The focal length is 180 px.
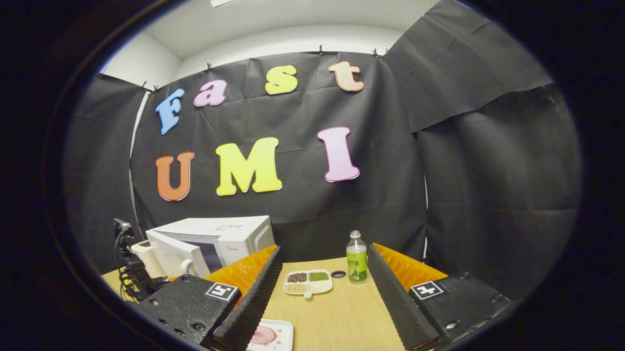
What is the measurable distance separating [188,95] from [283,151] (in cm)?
80.3

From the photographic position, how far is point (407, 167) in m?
0.76

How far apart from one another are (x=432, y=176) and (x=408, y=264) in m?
0.76

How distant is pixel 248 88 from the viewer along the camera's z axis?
33.87 inches

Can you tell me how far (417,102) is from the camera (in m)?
0.69

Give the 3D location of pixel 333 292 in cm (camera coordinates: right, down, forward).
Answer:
(6.0, 40.6, 41.4)

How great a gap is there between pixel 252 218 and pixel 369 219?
0.53m

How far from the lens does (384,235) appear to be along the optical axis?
0.75 metres

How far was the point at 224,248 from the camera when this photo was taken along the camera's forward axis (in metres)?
0.38

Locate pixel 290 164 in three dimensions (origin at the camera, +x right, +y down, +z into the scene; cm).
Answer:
(-10.4, -5.7, 81.0)

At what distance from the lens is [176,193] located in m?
0.74

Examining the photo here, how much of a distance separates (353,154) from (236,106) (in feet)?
2.32

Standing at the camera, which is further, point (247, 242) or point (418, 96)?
point (418, 96)

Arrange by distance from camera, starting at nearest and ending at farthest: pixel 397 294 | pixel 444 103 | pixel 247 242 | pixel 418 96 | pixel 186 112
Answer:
1. pixel 397 294
2. pixel 247 242
3. pixel 444 103
4. pixel 418 96
5. pixel 186 112

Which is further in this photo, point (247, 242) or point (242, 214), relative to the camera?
point (242, 214)

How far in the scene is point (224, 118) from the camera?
32.50 inches

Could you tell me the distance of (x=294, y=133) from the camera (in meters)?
0.83
